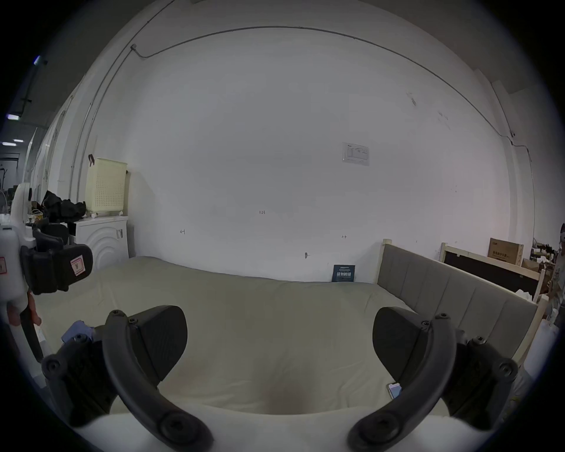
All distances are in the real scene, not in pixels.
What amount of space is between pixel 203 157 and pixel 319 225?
3.340 feet

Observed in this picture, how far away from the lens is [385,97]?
106.2 centimetres

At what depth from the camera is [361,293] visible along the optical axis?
3.094 feet

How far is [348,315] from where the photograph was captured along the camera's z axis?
709 millimetres

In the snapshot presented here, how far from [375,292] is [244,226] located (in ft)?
3.32

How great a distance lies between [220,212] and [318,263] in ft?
2.66

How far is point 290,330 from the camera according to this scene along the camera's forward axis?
60.2cm

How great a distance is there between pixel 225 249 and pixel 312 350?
3.013ft

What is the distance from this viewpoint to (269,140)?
3.668 feet

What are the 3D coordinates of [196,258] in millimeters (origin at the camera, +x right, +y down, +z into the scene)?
(-677, 251, 1194)

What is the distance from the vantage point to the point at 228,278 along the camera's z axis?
3.520 ft

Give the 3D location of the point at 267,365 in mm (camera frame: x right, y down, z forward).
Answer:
(-47, 436, 404)

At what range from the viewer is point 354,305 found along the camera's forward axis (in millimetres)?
794

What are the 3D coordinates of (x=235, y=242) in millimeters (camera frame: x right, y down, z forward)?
(-345, 116, 1183)

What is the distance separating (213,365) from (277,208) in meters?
0.98

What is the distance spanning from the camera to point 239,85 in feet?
3.48

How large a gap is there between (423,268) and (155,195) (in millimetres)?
1953

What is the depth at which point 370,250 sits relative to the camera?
1.19 meters
